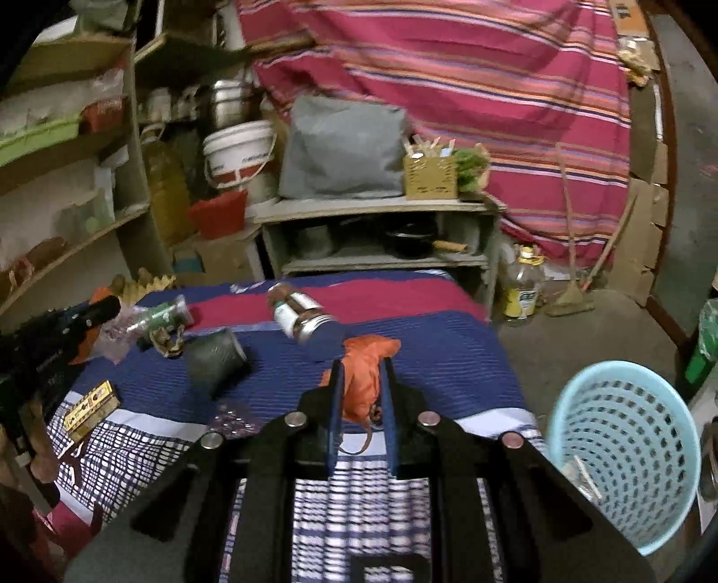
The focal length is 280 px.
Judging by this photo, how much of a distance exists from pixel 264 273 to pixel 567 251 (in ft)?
4.551

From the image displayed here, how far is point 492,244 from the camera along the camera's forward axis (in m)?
0.778

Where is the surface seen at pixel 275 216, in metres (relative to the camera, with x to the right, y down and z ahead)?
(-0.257, -0.238, 0.793)

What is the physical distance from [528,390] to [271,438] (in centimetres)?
98.3

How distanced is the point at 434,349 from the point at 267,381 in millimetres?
207

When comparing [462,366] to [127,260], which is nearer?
[462,366]

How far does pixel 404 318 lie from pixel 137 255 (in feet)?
3.223

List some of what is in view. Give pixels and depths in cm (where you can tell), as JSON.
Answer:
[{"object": "light blue perforated basket", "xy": [628, 448]}, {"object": "crumpled orange paper", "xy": [366, 390], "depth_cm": 11.1}, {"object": "dark cup", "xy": [215, 354], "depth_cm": 29.7}, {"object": "oil bottle", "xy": [523, 287], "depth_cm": 99.9}, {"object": "clear wrapper", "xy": [234, 417]}, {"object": "yellow packet", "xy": [90, 411]}]

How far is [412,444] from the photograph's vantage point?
66 mm

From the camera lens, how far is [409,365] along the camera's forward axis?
305 mm

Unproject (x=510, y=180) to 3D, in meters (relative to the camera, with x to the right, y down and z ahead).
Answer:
(0.669, -0.509, 1.031)

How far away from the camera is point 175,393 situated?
297 millimetres

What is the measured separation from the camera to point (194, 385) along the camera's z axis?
12.21 inches

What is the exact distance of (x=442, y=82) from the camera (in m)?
0.824

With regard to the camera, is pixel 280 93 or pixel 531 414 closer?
pixel 531 414

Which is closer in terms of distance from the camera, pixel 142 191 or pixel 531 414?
pixel 531 414

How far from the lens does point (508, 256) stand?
1.084 metres

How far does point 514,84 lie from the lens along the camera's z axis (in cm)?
77.6
